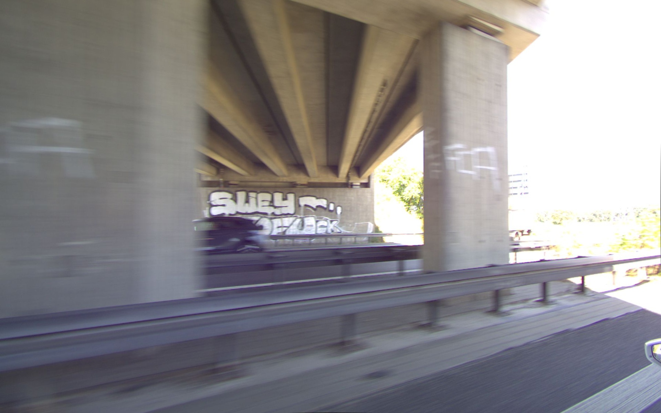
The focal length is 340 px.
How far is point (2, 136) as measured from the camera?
9.02ft

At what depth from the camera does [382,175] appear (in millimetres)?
51176

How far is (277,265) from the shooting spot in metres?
5.53

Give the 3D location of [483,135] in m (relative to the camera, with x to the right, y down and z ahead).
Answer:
(2.66, -1.25, 5.97)

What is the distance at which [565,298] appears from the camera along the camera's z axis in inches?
229

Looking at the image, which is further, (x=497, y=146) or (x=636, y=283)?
(x=636, y=283)

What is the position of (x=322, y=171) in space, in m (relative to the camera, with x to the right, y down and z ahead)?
(-0.91, -3.08, 29.27)

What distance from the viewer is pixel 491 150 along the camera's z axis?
6.05m

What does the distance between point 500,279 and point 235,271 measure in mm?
4051

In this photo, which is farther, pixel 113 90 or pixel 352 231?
pixel 352 231

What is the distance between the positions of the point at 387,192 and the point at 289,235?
2845cm

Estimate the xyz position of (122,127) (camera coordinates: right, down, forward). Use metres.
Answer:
(-1.97, -0.73, 3.16)

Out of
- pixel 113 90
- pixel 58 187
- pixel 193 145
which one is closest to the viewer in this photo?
pixel 58 187

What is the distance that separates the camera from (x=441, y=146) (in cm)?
537

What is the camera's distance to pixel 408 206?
47.3m

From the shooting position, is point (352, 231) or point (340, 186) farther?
point (340, 186)

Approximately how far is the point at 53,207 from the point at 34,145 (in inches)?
20.5

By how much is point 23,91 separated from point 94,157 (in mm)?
690

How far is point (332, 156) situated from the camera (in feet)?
86.1

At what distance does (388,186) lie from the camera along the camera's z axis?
1799 inches

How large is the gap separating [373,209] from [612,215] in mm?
22943

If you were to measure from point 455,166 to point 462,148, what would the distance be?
34cm

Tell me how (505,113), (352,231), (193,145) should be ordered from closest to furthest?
1. (193,145)
2. (505,113)
3. (352,231)
